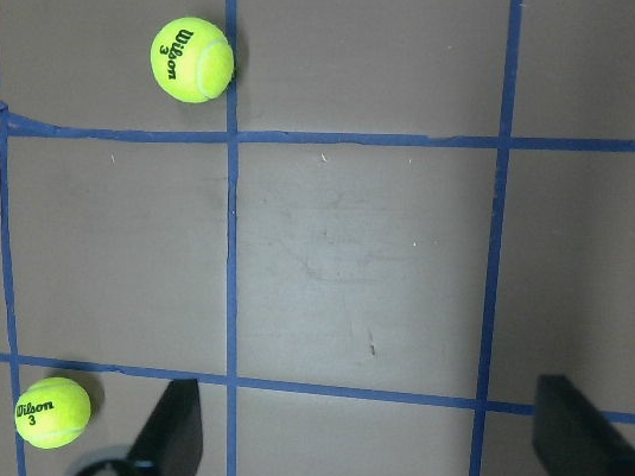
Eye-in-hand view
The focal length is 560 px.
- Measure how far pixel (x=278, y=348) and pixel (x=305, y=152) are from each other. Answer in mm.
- 186 mm
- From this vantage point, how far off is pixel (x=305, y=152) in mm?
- 495 mm
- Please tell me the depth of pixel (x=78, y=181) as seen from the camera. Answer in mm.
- 538 mm
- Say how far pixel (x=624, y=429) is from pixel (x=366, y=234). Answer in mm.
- 287 mm
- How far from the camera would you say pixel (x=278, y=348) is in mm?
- 528 mm
